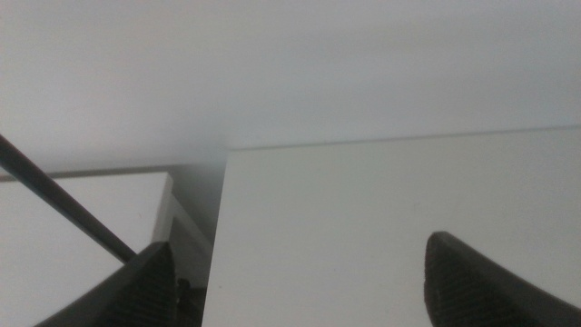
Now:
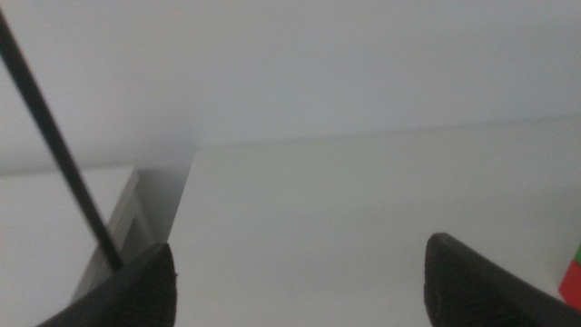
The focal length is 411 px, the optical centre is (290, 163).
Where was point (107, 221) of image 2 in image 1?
hidden
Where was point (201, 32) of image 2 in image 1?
[231, 51]
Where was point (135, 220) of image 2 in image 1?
[176, 219]
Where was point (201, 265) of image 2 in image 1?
[249, 309]
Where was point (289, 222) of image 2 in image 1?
[334, 260]
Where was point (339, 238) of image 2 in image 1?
[387, 285]
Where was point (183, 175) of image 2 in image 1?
[220, 172]
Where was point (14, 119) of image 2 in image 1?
[42, 130]
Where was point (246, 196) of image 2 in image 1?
[288, 221]
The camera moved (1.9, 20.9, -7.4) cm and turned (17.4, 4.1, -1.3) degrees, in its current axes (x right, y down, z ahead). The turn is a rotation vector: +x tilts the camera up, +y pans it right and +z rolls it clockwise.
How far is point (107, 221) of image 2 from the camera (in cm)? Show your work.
Same point in image 1: hidden, so can't triangulate
Estimated depth ≈ 60.6 cm
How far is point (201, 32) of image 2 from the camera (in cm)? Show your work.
Same point in image 1: (231, 51)
Lens distortion: small
Corrected for the turn = (231, 51) rotated by (-17.4, -4.1, 1.3) degrees = (204, 176)
Shift in y = 176 - 32 = 144 px
Pixels from centre = 176 - 163 = 13 px
Depth = (focal length · move down - pixels from centre · move ahead) / shift = (411 · 20.9 - 13 · (-7.4)) / 144 = (8589.9 - (-96.2)) / 144 = 8686.1 / 144 = 60.3 cm
